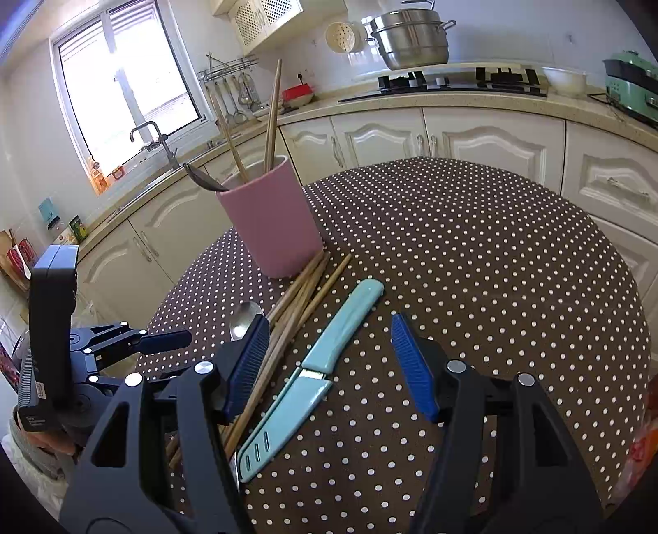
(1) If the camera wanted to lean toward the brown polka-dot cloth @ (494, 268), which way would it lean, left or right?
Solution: Right.
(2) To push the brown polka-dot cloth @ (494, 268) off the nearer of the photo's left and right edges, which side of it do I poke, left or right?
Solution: Left.
